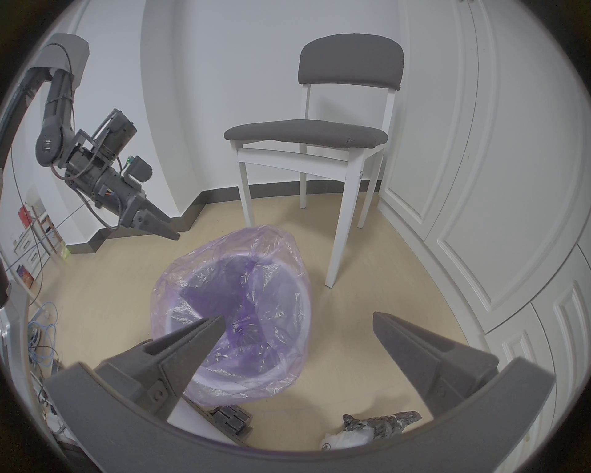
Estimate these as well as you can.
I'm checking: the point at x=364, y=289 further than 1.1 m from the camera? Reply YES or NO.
NO
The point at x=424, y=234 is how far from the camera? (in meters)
Approximately 0.520 m
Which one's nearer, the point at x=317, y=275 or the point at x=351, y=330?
The point at x=351, y=330
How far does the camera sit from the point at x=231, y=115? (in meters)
Approximately 0.653 m
